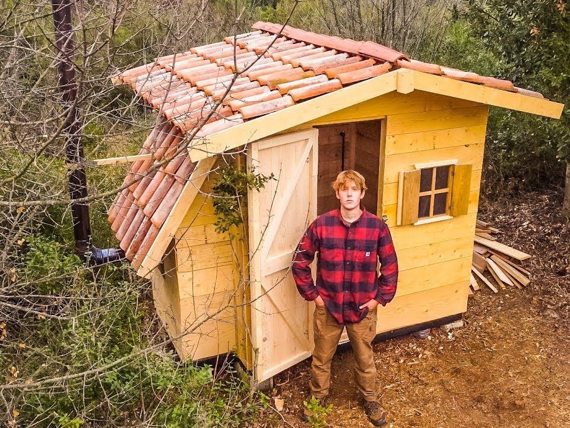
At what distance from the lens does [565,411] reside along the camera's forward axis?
569 centimetres

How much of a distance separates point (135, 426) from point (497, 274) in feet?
16.8

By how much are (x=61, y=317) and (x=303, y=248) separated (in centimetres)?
210

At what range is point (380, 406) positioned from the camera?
18.8 feet

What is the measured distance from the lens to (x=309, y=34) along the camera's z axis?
287 inches

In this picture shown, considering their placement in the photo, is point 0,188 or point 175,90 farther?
point 175,90

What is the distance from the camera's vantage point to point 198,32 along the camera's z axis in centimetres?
1213

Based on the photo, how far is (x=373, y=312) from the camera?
5551 mm

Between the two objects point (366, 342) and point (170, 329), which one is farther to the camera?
point (170, 329)

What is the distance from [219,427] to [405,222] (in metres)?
2.63

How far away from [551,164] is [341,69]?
228 inches

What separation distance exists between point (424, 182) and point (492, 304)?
7.64 feet

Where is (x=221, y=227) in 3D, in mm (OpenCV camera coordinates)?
(-544, 120, 5309)

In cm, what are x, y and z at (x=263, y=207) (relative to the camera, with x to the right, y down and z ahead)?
(-18, -6, 538)

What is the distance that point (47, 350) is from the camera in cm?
550

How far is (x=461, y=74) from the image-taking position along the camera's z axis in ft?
19.0

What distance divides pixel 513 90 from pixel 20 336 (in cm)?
540

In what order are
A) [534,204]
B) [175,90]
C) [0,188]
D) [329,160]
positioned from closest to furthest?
[0,188], [175,90], [329,160], [534,204]

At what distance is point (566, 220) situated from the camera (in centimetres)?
877

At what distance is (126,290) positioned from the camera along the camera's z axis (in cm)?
539

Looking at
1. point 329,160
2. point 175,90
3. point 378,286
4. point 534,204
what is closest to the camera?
point 378,286

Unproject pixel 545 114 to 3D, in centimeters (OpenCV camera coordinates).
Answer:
(259, -99, 597)

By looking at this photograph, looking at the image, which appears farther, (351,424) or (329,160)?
(329,160)
